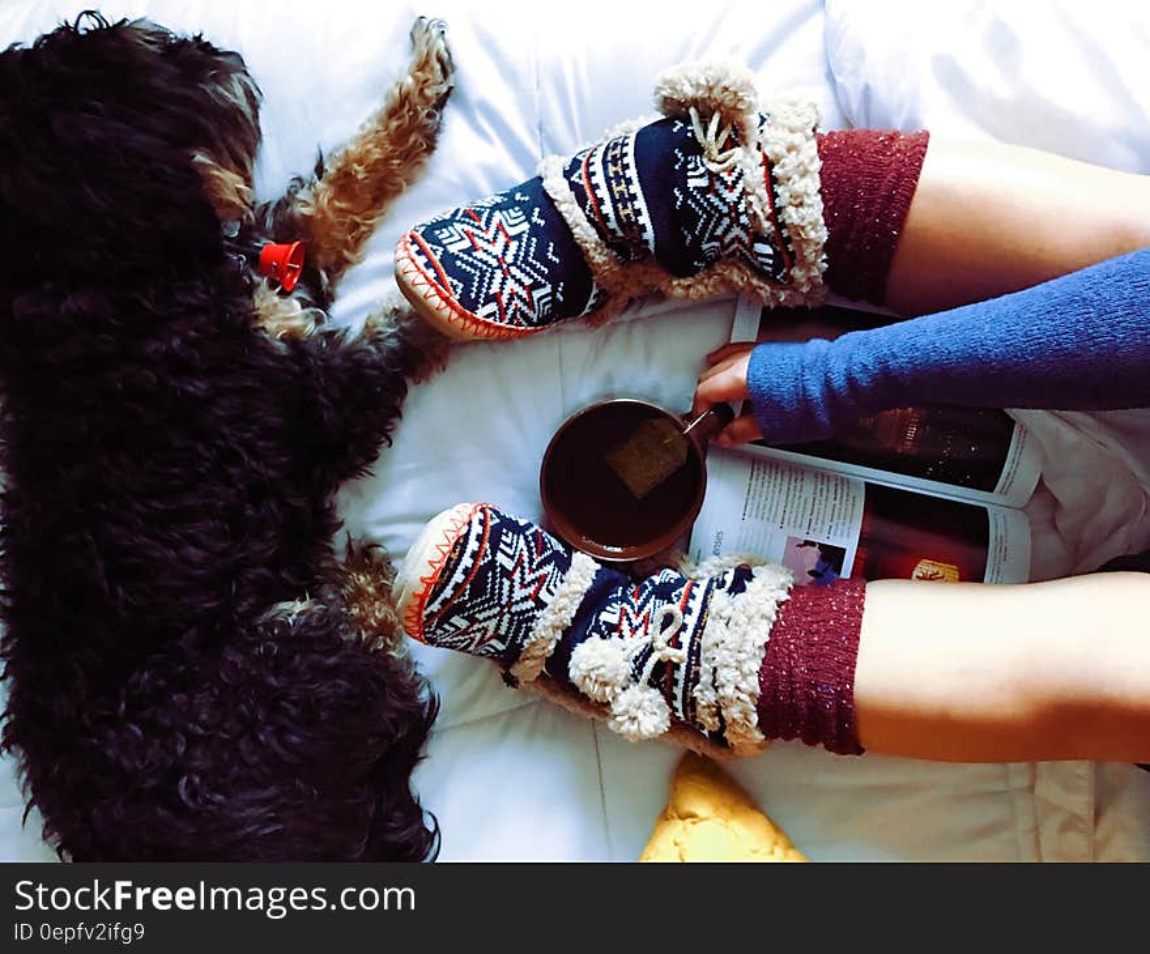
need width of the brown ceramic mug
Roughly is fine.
12 centimetres.
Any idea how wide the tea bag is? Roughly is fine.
4 centimetres.
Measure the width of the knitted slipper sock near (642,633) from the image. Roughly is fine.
11 centimetres.
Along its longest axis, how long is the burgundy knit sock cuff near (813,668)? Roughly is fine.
11 centimetres.
